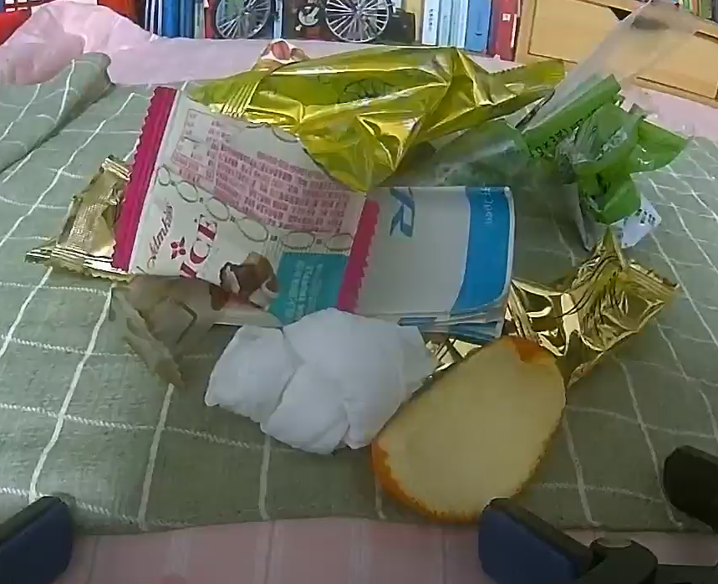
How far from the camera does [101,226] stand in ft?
0.678

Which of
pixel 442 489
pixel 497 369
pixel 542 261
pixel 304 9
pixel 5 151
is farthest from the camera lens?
pixel 304 9

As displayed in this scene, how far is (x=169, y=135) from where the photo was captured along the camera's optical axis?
0.530 ft

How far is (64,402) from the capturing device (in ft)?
0.544

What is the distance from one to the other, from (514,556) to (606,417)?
0.081 m

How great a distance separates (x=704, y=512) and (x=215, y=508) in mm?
131

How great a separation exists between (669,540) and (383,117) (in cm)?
16.0

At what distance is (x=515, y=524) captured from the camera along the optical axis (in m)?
0.122

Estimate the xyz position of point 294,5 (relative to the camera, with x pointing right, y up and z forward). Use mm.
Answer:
(-54, 274, 549)

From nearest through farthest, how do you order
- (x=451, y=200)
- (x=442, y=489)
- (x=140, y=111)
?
(x=442, y=489) → (x=451, y=200) → (x=140, y=111)

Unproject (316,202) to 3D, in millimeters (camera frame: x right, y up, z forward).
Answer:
(-11, 23, 160)

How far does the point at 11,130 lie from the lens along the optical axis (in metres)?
0.310

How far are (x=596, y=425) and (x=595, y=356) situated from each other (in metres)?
0.022

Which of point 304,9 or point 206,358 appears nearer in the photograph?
point 206,358

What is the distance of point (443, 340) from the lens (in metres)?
0.171

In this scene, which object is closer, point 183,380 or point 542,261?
point 183,380

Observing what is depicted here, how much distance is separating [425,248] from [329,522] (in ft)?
0.284

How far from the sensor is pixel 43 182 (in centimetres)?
27.5

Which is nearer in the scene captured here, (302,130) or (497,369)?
(497,369)

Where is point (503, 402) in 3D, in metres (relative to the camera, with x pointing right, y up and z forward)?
(0.040, -0.029, 0.165)

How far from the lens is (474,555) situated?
143 mm

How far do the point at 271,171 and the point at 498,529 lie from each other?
104 millimetres

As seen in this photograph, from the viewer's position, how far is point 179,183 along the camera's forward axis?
16.4 centimetres
